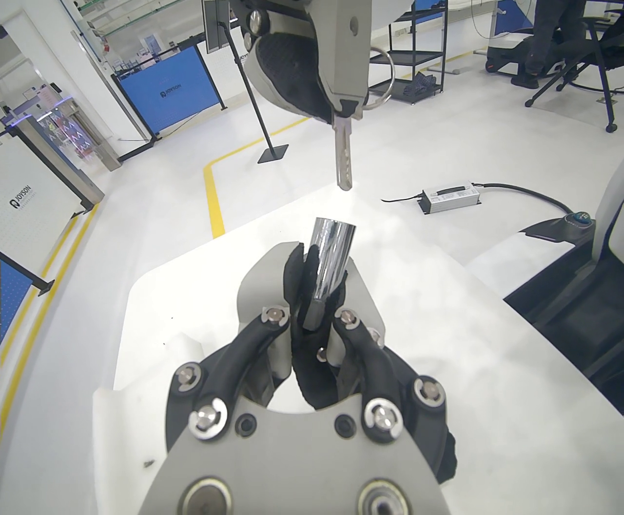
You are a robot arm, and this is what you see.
For this image, determine the depth of the lock located at (330, 263).
(A) 0.20 m (B) 0.10 m (C) 0.03 m (D) 0.05 m
B
What's the 3D distance pixel (181, 225) to the lock located at (330, 263)?
(A) 0.61 m (B) 1.15 m (C) 4.13 m (D) 2.18 m
D
Along the viewing direction, how far away is pixel (63, 201)?
(A) 2.66 m (B) 1.50 m (C) 0.85 m
A
